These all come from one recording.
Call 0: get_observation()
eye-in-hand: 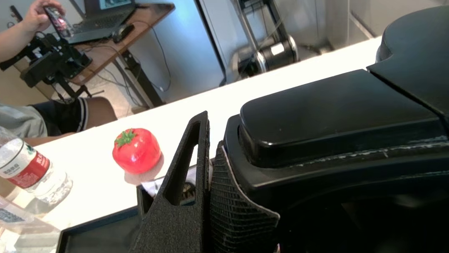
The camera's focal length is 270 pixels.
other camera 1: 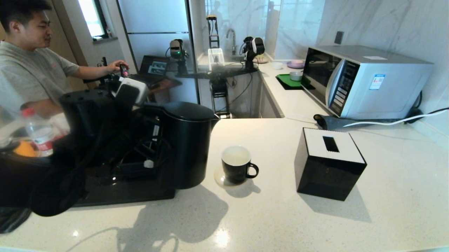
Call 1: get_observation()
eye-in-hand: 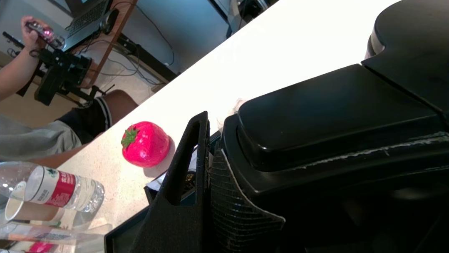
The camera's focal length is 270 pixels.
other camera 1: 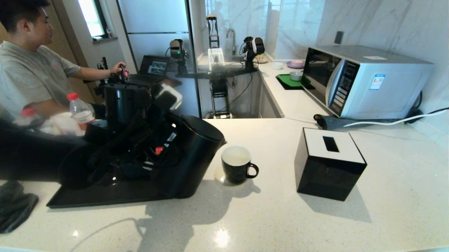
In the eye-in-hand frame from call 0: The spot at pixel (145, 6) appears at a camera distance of 119.5cm.
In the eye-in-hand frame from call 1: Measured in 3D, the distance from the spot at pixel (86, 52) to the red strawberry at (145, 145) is 85.0cm.
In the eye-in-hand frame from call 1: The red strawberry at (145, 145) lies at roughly 42.1cm from the camera.
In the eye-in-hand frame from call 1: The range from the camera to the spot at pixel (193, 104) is 47.6cm.
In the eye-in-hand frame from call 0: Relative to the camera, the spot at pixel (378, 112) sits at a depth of 6.5cm.
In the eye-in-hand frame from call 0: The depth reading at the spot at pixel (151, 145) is 43.8cm.
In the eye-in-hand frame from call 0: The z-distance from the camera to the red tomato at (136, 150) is 42.3cm.
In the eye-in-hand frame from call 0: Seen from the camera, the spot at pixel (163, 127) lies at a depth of 52.4cm.
